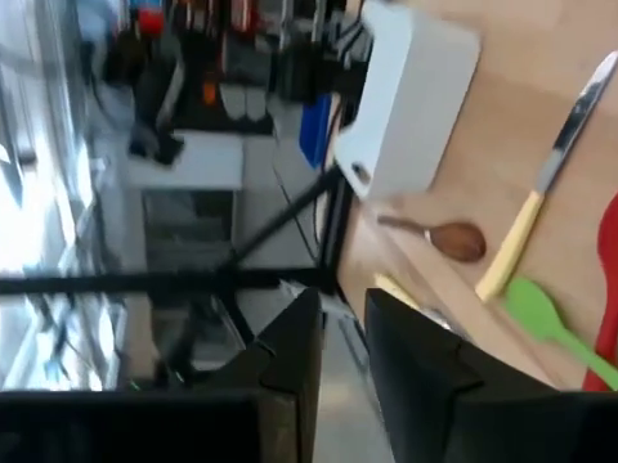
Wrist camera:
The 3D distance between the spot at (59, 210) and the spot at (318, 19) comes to 3700 millimeters.
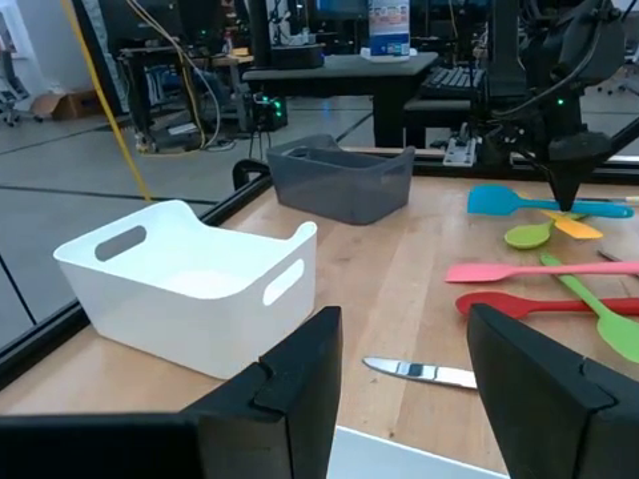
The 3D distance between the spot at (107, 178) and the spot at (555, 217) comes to 3743 millimeters.
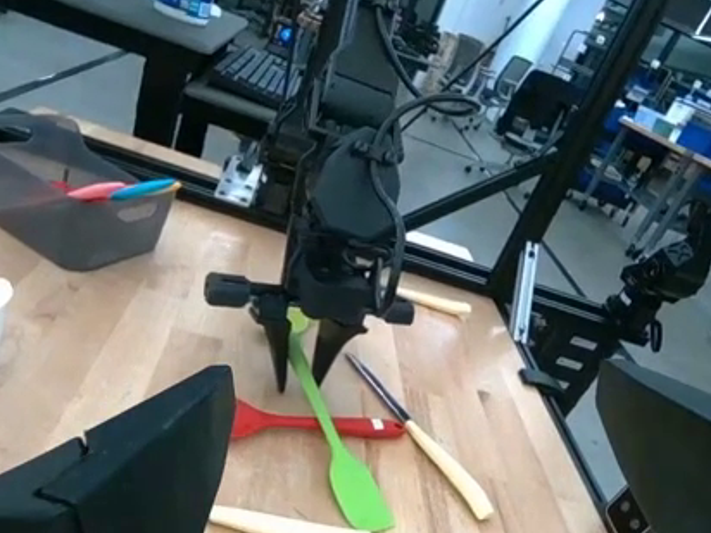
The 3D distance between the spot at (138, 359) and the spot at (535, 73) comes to 4967 millimeters.
